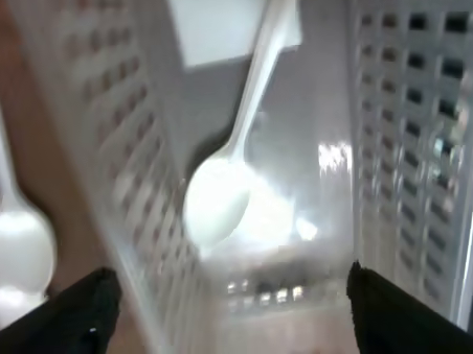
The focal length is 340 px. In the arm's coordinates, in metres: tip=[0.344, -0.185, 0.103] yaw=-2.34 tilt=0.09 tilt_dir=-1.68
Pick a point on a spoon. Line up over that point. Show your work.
Spoon: at (222, 180)
Where the gripper would land: (216, 157)
Error right in the image ≈ 0.003 m
Error up in the image ≈ -0.013 m
Image right, in the arm's axes = (cos(yaw), sin(yaw)) = (cos(-2.34), sin(-2.34)) = (-0.696, -0.718)
Image up, in the arm's axes = (-sin(yaw), cos(yaw)) = (0.718, -0.696)
Move = error right * image right + error up * image up = 0.003 * (-0.696, -0.718) + (-0.013) * (0.718, -0.696) = (-0.011, 0.007) m
Target = tip + move = (0.344, -0.185) + (-0.011, 0.007) = (0.333, -0.178) m
Length of the move = sqrt((-0.011)^2 + 0.007^2) = 0.013 m
Lined up before moving (within 0.02 m)? 0.013 < 0.02, so yes
